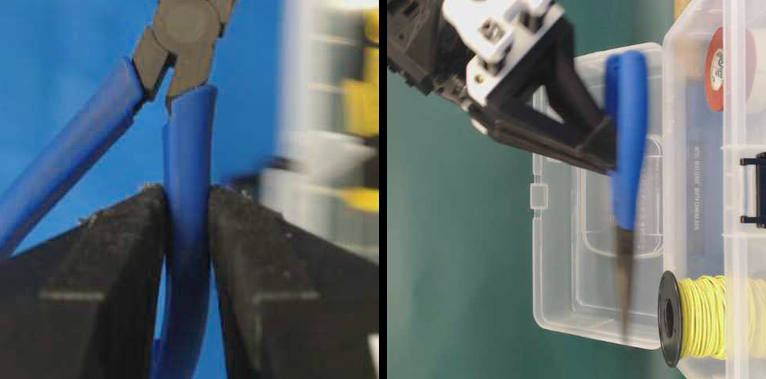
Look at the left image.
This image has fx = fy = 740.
> Distance of the point at column 55, row 15 from camera < 24 cm?
No.
> Distance of the point at column 313, row 151 from camera < 10 cm?
No.
> Distance of the point at column 327, row 98 from camera < 80 cm?
Yes.
